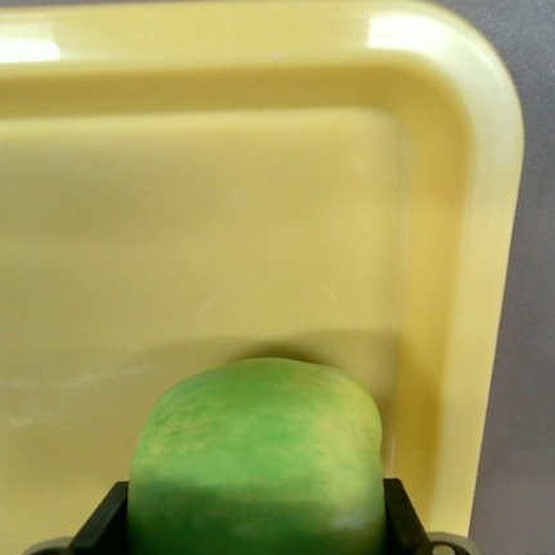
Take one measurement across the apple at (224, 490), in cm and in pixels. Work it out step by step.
Physical span ~ 6.6 cm
Edge pixels: (129, 490), (382, 490)
Span in the image = 382 - 129 = 253 px
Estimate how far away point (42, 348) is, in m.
0.178
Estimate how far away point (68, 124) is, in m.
0.146
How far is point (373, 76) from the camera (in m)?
0.121
